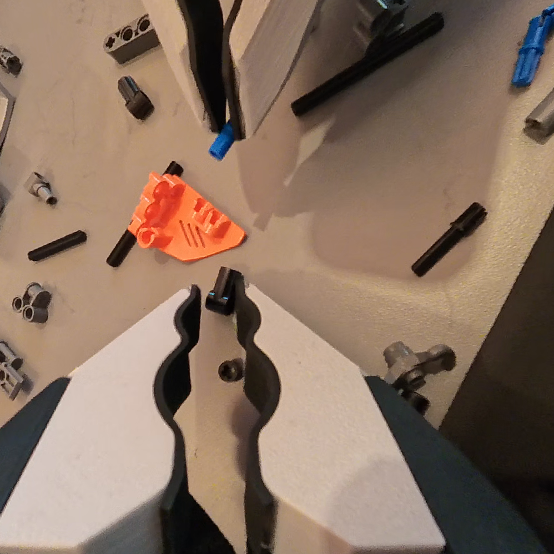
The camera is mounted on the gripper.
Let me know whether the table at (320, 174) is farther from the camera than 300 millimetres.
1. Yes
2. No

2.

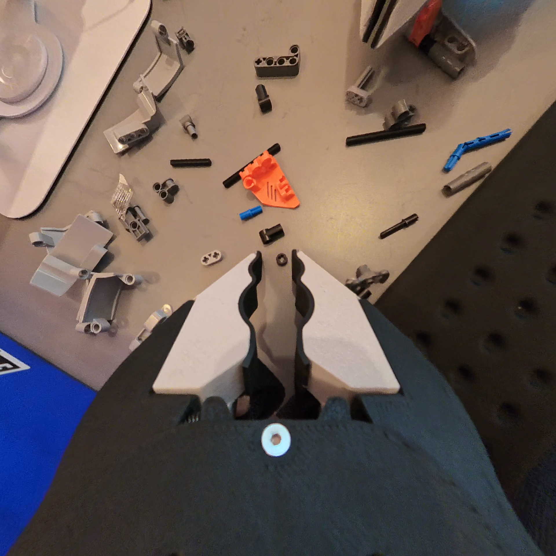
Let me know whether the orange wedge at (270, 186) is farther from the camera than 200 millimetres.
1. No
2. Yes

1.

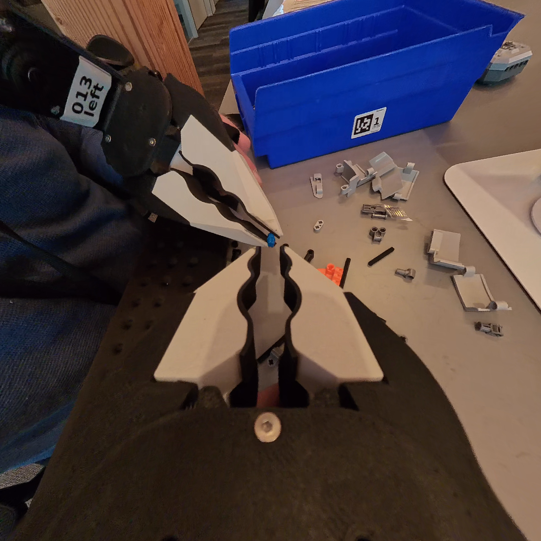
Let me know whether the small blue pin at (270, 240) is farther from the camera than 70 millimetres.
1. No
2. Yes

2.

